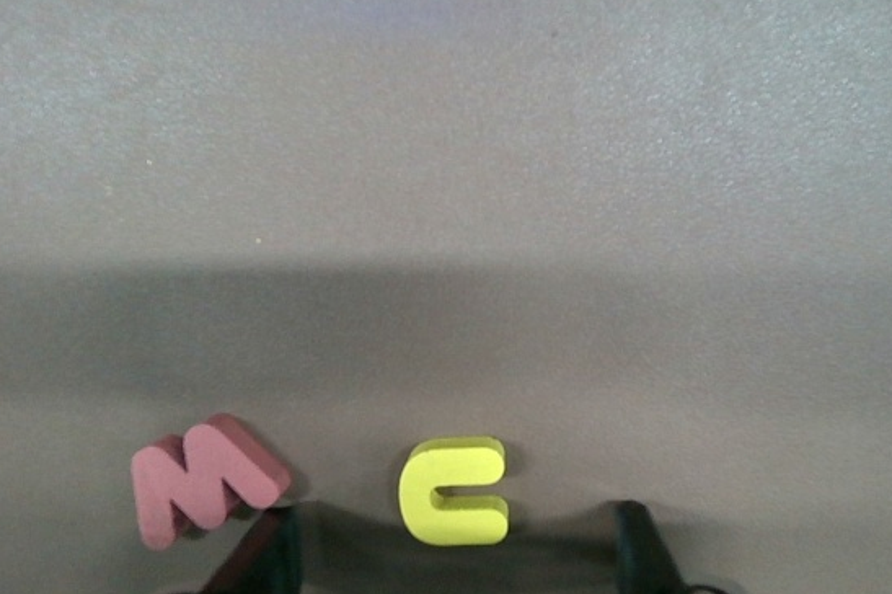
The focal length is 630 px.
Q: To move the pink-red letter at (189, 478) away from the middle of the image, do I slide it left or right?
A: Left
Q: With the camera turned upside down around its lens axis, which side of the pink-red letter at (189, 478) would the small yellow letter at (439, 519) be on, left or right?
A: Left
